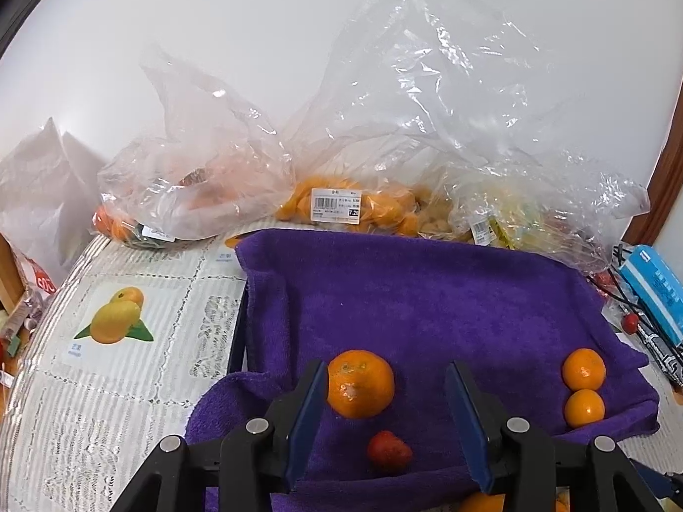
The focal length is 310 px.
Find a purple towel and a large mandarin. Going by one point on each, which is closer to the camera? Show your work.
Purple towel: pixel (417, 292), depth ≈ 27.4 cm
Large mandarin: pixel (360, 390), depth ≈ 16.1 cm
Compare the depths: 16.1 < 27.4
Closer: large mandarin
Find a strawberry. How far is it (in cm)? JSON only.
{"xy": [389, 450], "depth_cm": 14.5}
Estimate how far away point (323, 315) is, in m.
0.23
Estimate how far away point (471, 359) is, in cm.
22.8
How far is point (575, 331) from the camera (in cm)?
27.1
